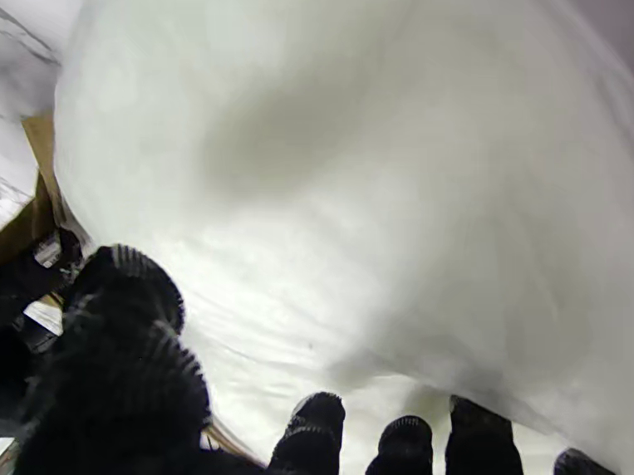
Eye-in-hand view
Along the viewing direction, how far away is the spot at pixel column 11, row 110 (centimeters)? -> 38 cm.
What is the Euclidean distance between the spot at pixel column 10, row 122 and the spot at pixel column 1, row 99 (centimeters)? -> 2 cm.
Nearer to camera: the spot at pixel column 10, row 122, or the spot at pixel column 617, row 54? -> The spot at pixel column 617, row 54.
Depth of the spot at pixel column 48, row 13 from the viewer (centimeters)? -> 28 cm.
is the camera less than 90 cm away from the spot at pixel column 8, row 99 -> Yes.
